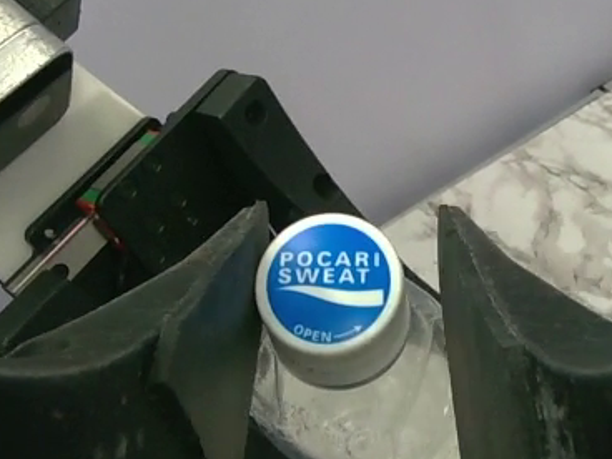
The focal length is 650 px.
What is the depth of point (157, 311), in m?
0.088
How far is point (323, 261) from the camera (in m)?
0.127
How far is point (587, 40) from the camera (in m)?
0.902
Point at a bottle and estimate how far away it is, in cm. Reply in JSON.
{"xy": [353, 388], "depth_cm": 14.1}
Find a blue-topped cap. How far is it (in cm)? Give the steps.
Pixel: (331, 301)
Opposite edges: (319, 214), (343, 384)
Size in the image = sqrt((343 - 319)^2 + (384 - 214)^2) = 172 px
True size: about 3.4 cm
Depth = focal length * true size / size in the image = 650 * 3.4 / 172 = 12.8 cm
